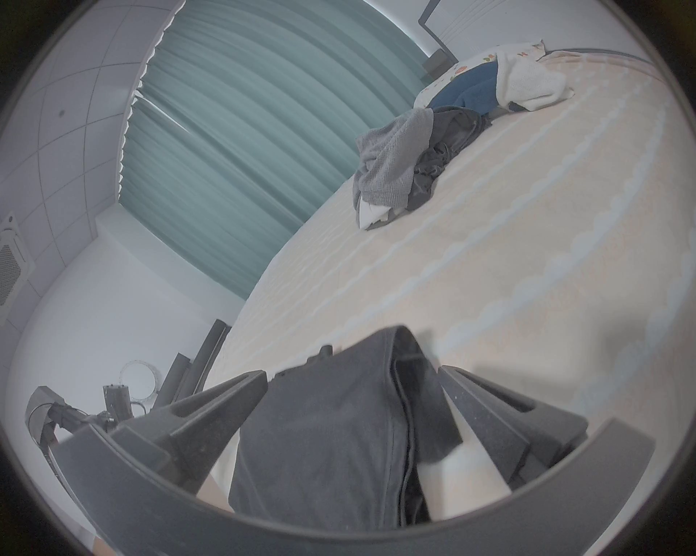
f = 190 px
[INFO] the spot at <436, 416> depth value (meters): 0.09
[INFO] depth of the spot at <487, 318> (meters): 0.11
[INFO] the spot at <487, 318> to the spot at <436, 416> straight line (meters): 0.07
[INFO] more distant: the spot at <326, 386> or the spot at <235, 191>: spot at <235, 191>
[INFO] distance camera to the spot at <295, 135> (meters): 1.21
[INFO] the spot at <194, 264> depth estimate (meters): 2.15
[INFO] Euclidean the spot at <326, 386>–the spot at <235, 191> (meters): 1.94
